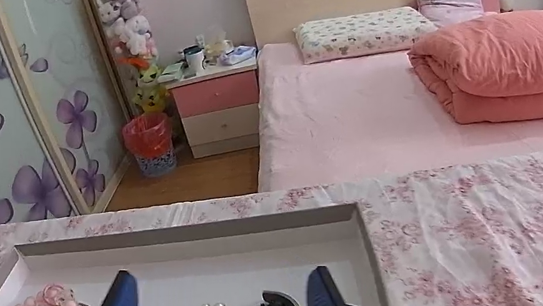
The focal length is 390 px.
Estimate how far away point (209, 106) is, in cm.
196.4
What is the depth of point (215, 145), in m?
2.075
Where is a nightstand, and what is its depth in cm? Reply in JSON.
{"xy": [215, 101], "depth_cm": 194.6}
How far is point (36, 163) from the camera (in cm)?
149.9
